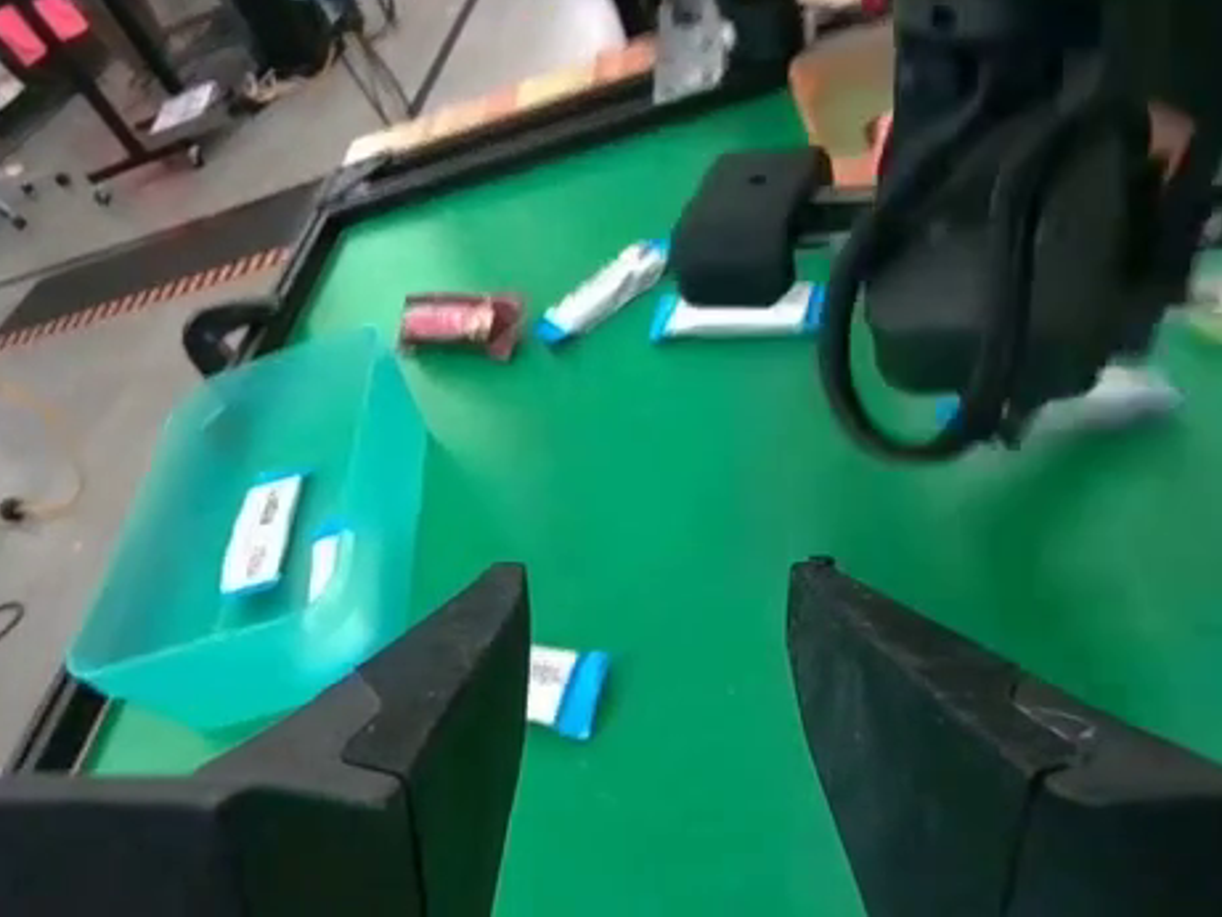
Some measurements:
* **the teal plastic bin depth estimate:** 39.4 cm.
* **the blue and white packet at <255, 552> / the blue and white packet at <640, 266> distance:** 25.9 cm.
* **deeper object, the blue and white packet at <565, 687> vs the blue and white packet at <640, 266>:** The blue and white packet at <640, 266>.
